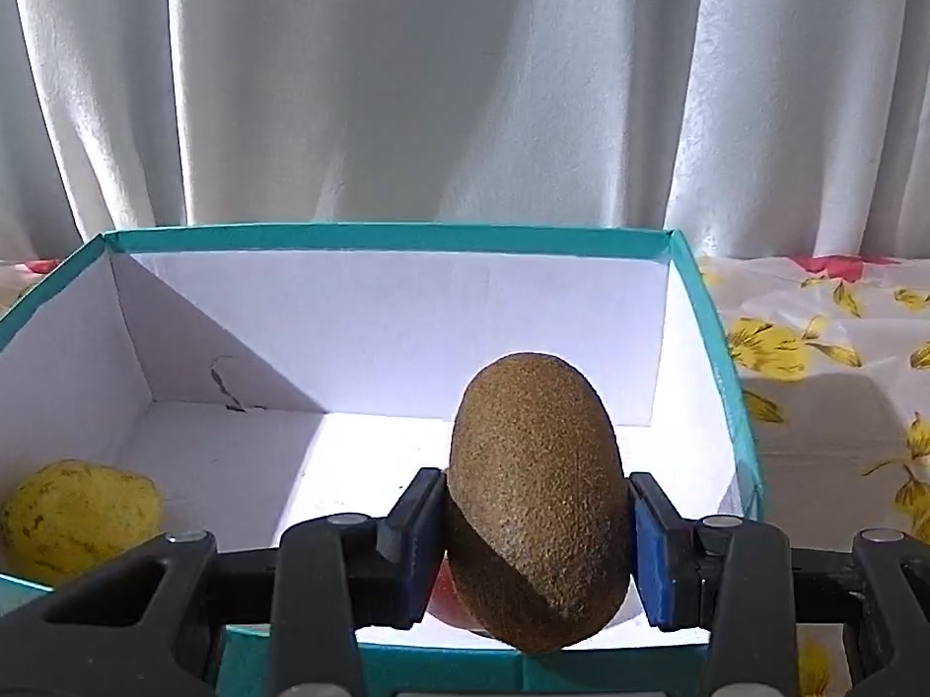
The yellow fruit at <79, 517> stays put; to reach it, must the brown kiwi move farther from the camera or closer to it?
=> Farther
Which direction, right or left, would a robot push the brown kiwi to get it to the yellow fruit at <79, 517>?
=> Left
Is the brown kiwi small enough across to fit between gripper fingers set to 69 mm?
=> Yes
